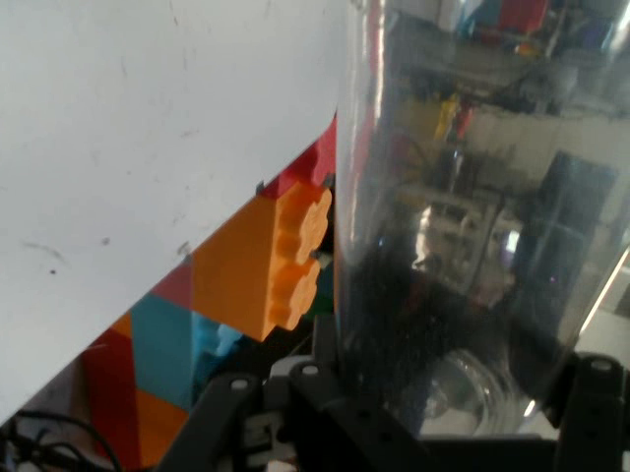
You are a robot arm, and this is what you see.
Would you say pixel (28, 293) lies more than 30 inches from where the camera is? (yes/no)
no
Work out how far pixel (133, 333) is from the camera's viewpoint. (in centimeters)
~122.6 centimeters
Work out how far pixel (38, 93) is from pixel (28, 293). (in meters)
~0.106 meters
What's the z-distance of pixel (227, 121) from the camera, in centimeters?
~45.9 centimeters
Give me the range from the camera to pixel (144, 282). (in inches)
~16.6 inches
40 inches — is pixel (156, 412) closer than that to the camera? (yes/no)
no
